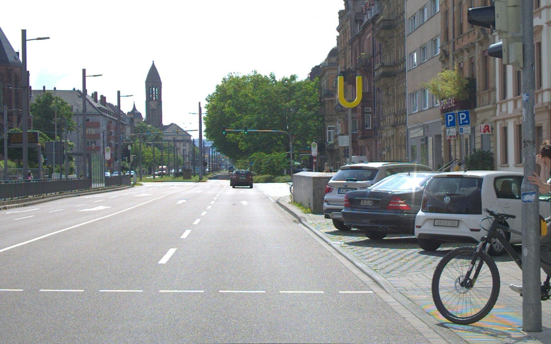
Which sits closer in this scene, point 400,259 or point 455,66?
point 400,259

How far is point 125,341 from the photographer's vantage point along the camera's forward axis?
851 cm

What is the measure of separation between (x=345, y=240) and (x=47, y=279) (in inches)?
348

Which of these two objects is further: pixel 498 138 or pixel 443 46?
pixel 443 46

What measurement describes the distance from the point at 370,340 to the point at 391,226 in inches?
427

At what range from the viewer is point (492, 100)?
53.7 meters

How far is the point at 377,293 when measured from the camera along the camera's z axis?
11968mm

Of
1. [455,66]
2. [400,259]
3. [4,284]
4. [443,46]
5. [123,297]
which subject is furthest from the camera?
[443,46]

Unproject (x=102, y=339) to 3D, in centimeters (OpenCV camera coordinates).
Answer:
(-147, 146, 845)

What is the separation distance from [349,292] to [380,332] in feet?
9.64

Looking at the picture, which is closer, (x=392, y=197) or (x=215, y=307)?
(x=215, y=307)

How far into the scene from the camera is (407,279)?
13188 mm

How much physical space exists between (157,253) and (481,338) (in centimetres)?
935

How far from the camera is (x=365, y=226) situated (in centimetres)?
1974

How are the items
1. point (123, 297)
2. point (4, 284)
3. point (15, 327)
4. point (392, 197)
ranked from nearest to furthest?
point (15, 327), point (123, 297), point (4, 284), point (392, 197)

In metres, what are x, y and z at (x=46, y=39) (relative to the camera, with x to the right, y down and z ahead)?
(-11.91, -6.71, 51.48)

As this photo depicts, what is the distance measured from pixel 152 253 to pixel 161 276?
3.75m

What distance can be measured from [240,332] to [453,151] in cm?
5617

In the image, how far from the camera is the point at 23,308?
10.2 meters

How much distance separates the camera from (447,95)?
59972mm

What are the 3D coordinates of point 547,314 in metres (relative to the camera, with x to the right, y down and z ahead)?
(2.42, 1.28, 8.69)

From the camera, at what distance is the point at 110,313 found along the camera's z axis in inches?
397

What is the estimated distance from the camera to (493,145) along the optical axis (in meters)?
54.0
